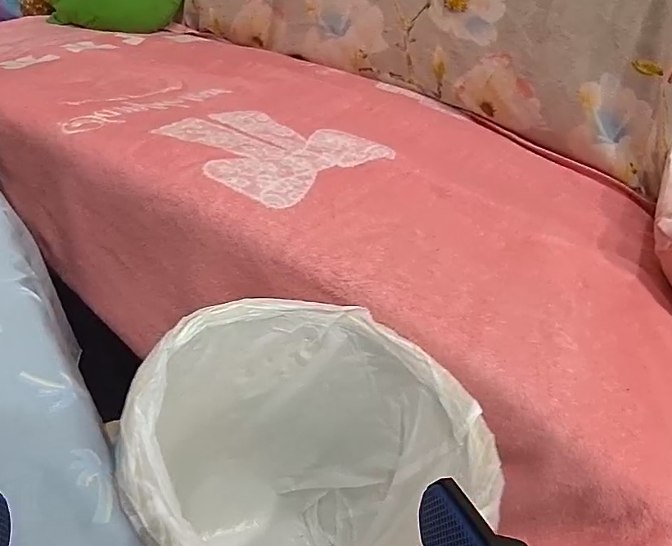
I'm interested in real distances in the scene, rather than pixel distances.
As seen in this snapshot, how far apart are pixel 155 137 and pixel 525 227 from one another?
0.435 m

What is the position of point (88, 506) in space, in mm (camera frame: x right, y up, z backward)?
(-129, -123, -226)

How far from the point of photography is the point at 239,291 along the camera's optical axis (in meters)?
0.453

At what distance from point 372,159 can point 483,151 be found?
0.249 metres

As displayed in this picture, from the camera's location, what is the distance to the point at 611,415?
1.188 ft

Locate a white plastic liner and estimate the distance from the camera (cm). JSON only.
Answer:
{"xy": [313, 482], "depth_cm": 47.2}

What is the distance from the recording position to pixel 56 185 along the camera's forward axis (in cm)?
55.3

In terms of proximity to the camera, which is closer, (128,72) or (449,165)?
(449,165)

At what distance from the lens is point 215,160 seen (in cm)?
50.9

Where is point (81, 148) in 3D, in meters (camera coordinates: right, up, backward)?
(-0.276, 0.150, -0.509)

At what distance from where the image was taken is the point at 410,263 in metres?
0.450

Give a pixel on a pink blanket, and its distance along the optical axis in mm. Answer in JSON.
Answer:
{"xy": [379, 212], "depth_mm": 513}

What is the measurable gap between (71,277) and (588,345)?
603 mm

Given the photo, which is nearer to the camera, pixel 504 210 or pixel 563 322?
pixel 563 322

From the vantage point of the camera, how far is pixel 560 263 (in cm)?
53.2

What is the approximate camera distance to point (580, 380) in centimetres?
38.4

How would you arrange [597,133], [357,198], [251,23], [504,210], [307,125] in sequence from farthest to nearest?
[251,23]
[597,133]
[307,125]
[504,210]
[357,198]

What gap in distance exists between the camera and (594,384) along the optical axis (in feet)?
1.263

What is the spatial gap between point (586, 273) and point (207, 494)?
0.475 meters
